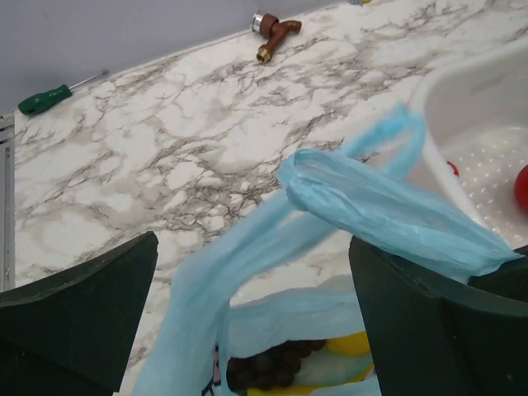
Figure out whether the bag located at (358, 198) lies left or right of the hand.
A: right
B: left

A

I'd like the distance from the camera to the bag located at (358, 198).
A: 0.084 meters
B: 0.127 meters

B

